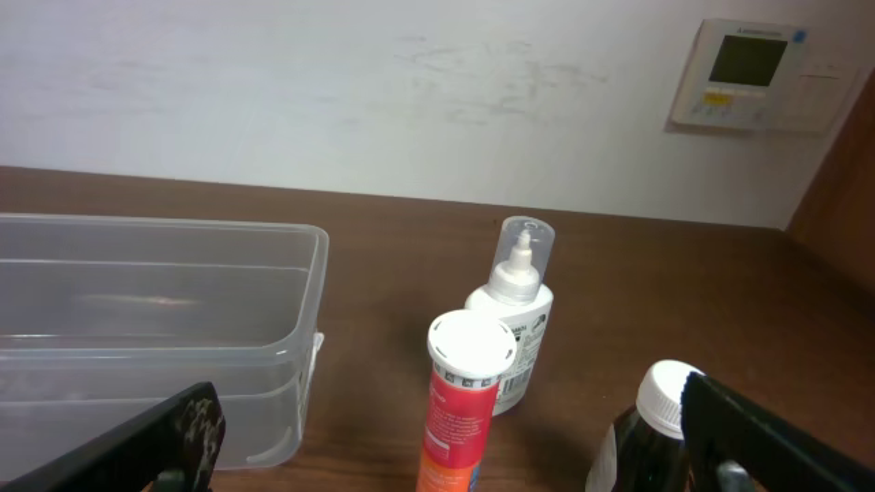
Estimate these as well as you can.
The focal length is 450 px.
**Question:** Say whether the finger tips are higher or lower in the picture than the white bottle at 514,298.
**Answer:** lower

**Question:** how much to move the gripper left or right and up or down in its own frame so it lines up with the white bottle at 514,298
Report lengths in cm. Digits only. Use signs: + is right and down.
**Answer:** [4.7, 6.6]

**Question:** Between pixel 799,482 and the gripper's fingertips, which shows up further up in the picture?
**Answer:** the gripper's fingertips

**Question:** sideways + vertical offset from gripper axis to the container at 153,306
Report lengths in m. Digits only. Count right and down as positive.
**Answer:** [-0.207, 0.105]

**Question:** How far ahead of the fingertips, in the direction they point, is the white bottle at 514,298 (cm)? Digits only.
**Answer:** 15.3

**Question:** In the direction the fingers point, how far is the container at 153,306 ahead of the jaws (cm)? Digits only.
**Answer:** 20.2

